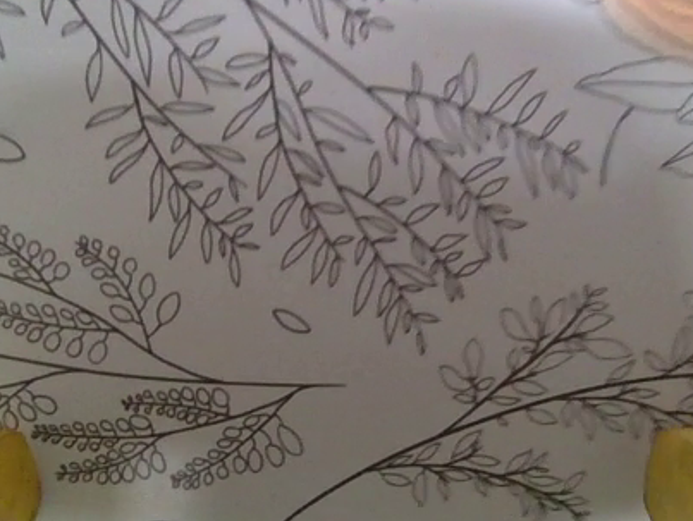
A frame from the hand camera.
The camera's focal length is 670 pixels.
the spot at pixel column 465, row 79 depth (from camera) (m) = 0.093
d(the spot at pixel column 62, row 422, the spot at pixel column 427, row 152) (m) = 0.065
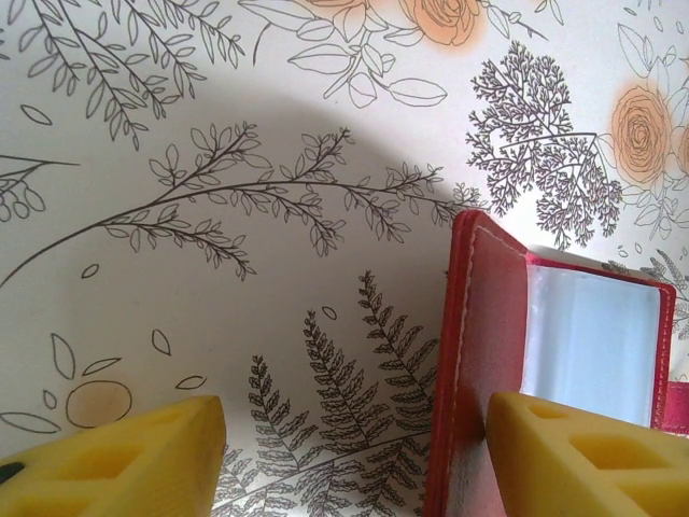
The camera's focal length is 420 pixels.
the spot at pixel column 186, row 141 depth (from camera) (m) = 0.099
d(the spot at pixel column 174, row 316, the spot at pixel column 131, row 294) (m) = 0.011
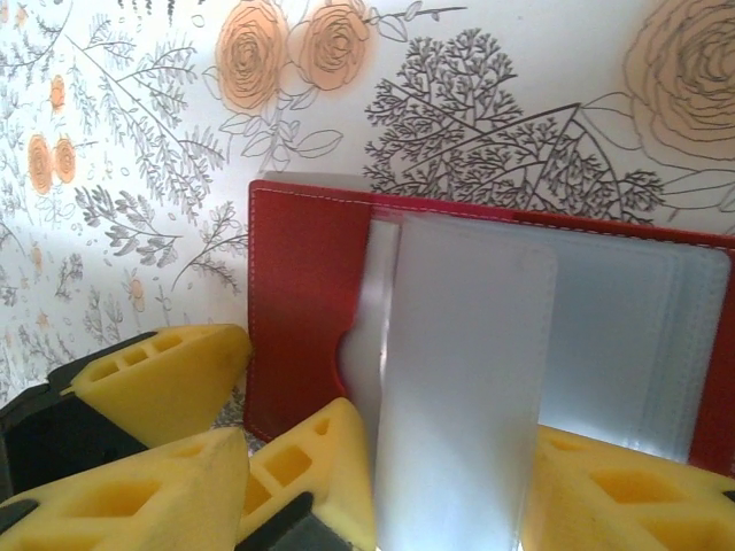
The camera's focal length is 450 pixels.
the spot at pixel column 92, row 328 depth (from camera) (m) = 0.277
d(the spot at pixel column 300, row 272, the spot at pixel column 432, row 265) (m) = 0.063
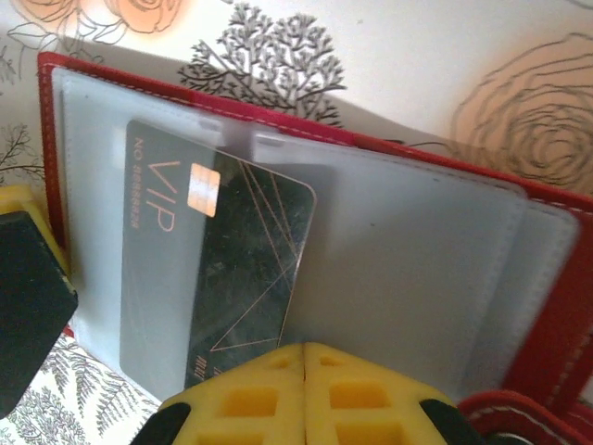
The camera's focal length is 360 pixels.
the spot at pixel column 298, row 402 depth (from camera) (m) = 0.064
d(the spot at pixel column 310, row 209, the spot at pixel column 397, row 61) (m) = 0.036
